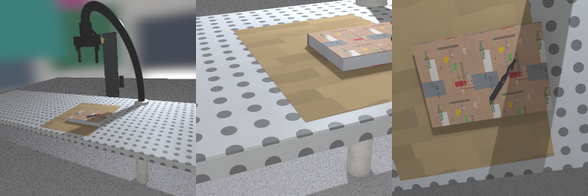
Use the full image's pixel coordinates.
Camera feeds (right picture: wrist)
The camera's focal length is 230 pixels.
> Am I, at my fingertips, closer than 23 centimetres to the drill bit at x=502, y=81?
No.
